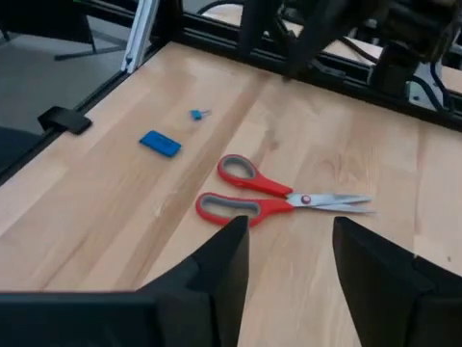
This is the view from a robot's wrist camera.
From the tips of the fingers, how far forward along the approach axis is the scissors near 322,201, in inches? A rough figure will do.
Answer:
8
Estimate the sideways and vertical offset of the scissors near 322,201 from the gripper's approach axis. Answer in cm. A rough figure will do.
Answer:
right by 6 and down by 9
